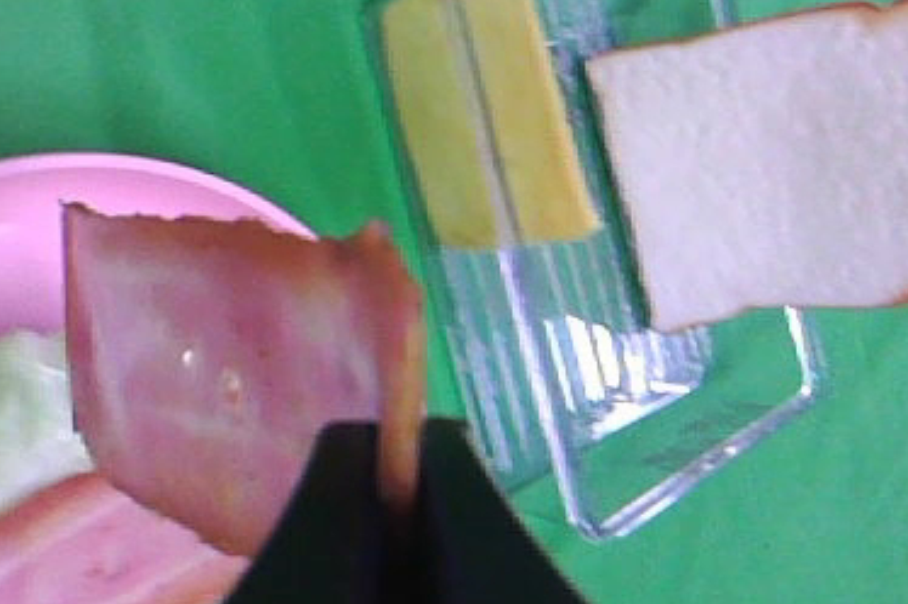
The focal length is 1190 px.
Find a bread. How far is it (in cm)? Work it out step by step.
Position in the image: (812, 158)
Edge pixels: (786, 15), (847, 307)
Span in pixels = √((847 - 786)² + (307 - 15)²) = 298 px
Real span ≈ 10.0 cm
Distance from the camera = focal length × real span / span in pixels = 1190 × 10.0 / 298 = 39.9 cm
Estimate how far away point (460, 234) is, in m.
0.380
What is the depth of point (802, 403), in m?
0.437
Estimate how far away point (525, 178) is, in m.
0.344
